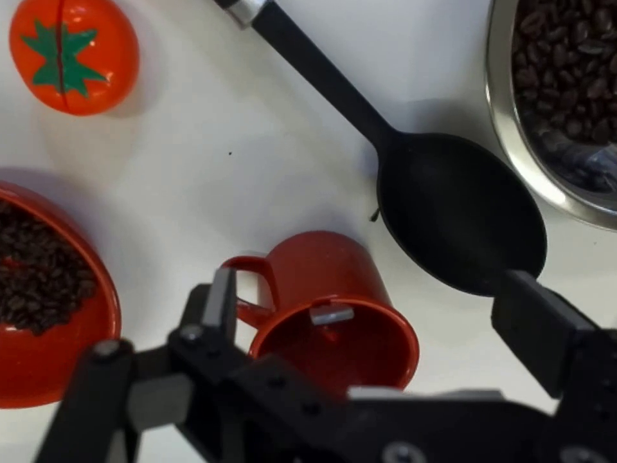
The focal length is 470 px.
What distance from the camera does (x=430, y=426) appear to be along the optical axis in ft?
0.30

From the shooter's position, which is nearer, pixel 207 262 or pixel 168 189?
pixel 168 189

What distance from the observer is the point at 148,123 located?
0.26 m

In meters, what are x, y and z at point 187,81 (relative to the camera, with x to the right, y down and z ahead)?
(-0.066, -0.082, 0.252)

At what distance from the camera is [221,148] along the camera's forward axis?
0.892 ft

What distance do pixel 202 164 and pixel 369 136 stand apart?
98 mm

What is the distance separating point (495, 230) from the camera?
0.888ft

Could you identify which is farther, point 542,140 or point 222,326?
point 542,140

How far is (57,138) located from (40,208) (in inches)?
2.10

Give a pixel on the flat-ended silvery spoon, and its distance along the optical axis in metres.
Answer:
(331, 315), 0.254 metres

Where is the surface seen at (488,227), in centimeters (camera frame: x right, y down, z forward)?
(9.9, -0.2, 27.1)

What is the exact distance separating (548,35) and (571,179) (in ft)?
0.24

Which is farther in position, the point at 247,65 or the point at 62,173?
the point at 62,173

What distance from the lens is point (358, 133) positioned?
0.28 meters

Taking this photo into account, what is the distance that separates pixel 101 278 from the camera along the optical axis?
0.25 m

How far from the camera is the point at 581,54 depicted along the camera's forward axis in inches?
9.98

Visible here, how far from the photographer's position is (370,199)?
11.69 inches

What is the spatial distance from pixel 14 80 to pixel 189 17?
0.333ft
